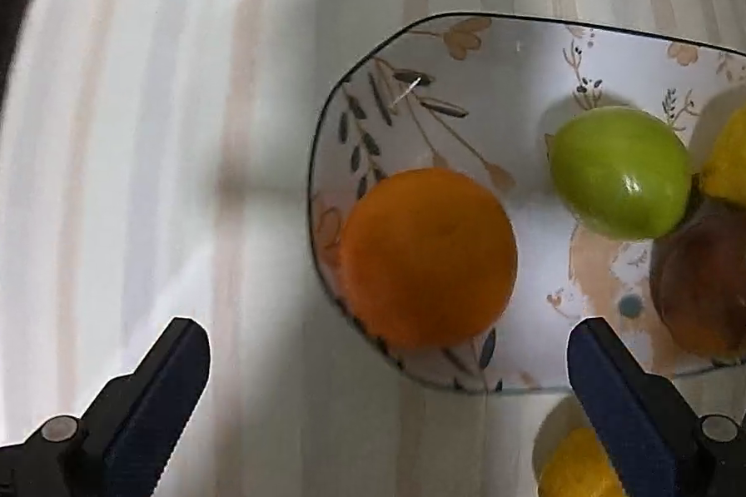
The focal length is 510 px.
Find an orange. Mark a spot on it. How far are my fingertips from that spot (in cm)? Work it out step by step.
Where the fingertips would meet: pixel (385, 315), depth ≈ 13.1 cm
Orange: pixel (425, 245), depth ≈ 16.0 cm
Forward = object depth - fingertip depth = 16.0 - 13.1 = 2.9 cm
Right of the fingertips ≈ 1.3 cm
Down from the fingertips ≈ -1.5 cm
Straight-line distance = √(forward² + right² + down²) = √(2.9² + 1.3² + (-1.5)²) = 3.5 cm
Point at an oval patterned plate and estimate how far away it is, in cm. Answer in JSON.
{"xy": [472, 94], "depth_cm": 22.4}
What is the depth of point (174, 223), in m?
0.218
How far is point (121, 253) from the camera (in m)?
0.214
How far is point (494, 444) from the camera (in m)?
0.204
